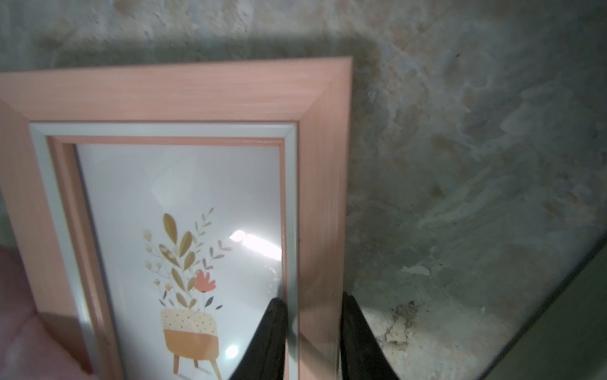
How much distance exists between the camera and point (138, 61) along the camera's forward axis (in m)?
0.09

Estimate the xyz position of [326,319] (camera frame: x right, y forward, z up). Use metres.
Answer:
(0.008, 0.082, -0.047)

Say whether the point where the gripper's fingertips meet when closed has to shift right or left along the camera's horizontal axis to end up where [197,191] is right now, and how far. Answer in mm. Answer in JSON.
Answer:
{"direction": "left", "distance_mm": 46}

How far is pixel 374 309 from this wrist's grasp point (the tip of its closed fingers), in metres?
0.03

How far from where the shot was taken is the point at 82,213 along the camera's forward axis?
9.7 centimetres

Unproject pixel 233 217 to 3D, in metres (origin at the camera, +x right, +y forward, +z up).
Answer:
(-0.030, 0.088, -0.011)

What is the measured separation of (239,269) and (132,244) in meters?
0.05

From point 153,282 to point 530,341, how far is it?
16.5 centimetres

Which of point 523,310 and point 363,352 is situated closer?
point 363,352

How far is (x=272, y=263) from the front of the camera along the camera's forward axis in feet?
0.29

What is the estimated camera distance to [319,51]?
0.08m

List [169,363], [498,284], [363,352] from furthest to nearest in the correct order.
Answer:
1. [169,363]
2. [498,284]
3. [363,352]

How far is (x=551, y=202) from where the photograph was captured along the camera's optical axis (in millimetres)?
76

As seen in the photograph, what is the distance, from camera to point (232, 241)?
0.09 m

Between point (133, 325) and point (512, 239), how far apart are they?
0.18 meters

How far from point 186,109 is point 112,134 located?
0.04m

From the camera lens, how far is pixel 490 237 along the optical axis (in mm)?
82

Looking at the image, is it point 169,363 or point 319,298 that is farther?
point 169,363

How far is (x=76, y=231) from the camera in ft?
0.32

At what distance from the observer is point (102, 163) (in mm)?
93

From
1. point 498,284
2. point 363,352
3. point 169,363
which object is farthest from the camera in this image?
point 169,363

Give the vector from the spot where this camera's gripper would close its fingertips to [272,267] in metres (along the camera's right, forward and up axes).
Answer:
(-0.015, -0.005, 0.019)

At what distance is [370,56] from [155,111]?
0.260ft

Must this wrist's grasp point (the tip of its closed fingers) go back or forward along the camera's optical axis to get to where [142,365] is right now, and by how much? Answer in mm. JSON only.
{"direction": "forward", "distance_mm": 20}

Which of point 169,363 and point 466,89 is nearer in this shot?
point 466,89

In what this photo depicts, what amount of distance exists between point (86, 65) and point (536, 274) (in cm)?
20.0

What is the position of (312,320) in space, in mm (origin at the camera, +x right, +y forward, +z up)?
(3, 83, -48)
